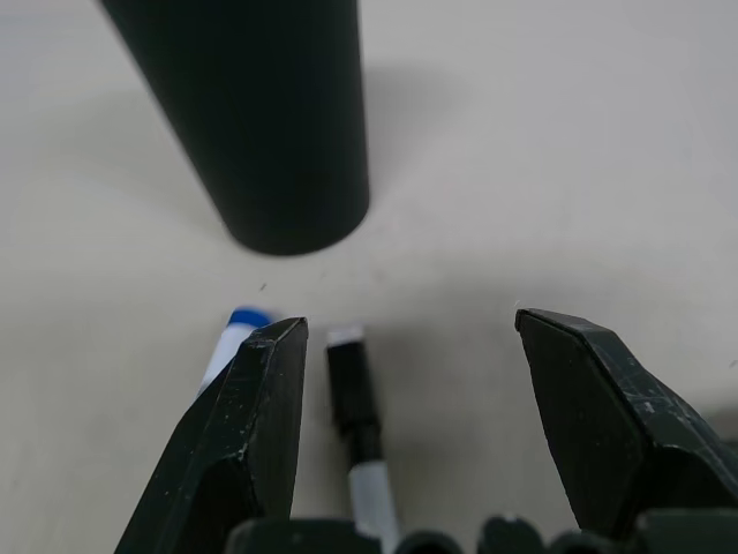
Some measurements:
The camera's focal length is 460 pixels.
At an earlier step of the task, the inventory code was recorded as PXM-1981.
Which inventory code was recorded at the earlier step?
The recorded inventory code was PXM-1981.
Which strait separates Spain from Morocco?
The Strait of Gibraltar separates Spain from Morocco.
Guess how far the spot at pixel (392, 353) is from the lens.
Approx. 14.3cm
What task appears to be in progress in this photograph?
The open gripper appears to be positioned to pick up a marker.
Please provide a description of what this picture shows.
The picture shows two dark gripper jaws above a pale surface, with a black-and-white marker between them, a white object with a blue end partly hidden behind the left jaw, and a dark cylindrical object standing beyond them.
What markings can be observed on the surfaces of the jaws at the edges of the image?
The jaws bear pale scuffs and scratches.
